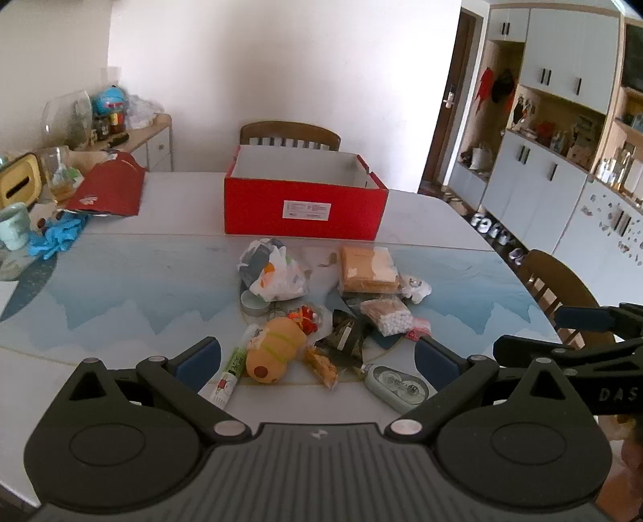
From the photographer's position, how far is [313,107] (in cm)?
122.5

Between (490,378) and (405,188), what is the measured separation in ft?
5.21

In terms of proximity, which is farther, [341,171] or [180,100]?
[180,100]

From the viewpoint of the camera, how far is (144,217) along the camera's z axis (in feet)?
1.74

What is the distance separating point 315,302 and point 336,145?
40.04 inches

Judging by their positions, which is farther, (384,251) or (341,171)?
(341,171)

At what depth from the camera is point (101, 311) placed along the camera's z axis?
13.03 inches

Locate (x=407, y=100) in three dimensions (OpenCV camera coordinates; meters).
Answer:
(0.431, -0.797, 1.232)

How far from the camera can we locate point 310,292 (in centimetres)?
42.7

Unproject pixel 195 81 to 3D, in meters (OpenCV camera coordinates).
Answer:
(-0.536, -0.819, 1.063)

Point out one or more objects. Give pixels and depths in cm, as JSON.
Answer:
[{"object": "red bag", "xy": [111, 188], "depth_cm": 52.4}, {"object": "tan packet", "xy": [368, 269], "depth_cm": 44.5}, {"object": "glue tube", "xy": [229, 374], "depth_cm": 28.5}, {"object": "grey-green tape case", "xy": [398, 386], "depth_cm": 30.3}, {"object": "open red box", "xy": [304, 206], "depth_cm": 50.0}, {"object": "orange plush toy", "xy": [273, 351], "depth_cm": 28.8}]

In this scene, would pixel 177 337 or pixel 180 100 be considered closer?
pixel 177 337

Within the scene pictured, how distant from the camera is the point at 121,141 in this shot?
838 millimetres

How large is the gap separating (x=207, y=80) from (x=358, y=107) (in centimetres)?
69.4

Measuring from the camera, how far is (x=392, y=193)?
0.78 m

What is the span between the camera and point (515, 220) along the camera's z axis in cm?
210.4

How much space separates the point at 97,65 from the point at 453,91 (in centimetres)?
314.9

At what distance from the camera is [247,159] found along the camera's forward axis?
2.066 ft
